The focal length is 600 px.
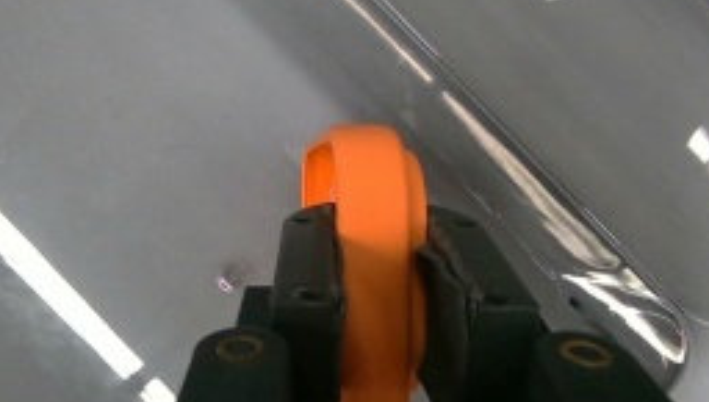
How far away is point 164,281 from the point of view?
6.52 inches

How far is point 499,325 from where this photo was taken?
0.073 m

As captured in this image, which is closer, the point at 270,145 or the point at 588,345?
the point at 588,345

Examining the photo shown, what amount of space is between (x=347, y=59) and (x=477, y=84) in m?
0.037

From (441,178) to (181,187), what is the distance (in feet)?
0.238

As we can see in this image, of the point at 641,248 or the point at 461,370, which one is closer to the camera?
the point at 461,370

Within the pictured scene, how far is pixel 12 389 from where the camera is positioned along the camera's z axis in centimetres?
16.4

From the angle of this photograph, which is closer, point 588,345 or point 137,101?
point 588,345

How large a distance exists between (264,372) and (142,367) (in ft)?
0.383

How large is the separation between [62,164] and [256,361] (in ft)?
0.404

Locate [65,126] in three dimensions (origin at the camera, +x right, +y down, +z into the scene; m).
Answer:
(-0.081, -0.021, 0.163)

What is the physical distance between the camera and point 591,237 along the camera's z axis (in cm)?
17.3

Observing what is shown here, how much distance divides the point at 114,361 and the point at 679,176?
0.168 meters

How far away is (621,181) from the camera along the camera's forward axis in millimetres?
173

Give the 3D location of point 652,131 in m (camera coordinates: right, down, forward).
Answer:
(0.083, -0.019, 0.173)

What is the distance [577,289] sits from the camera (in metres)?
0.173

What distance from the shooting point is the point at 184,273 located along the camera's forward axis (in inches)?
6.53

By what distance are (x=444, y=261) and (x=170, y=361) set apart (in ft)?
0.355

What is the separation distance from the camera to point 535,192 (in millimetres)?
172

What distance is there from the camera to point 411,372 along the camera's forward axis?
0.303ft

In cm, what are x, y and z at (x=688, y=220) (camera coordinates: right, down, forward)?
(9.4, 0.6, 17.5)
